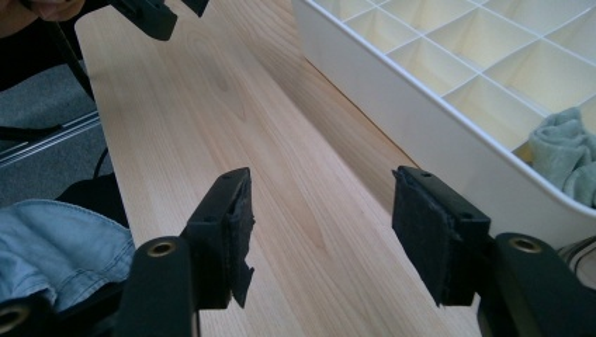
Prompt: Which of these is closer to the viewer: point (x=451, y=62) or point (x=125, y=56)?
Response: Point (x=451, y=62)

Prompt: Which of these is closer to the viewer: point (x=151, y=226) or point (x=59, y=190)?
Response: Point (x=151, y=226)

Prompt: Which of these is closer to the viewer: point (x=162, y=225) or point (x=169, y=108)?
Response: Point (x=162, y=225)

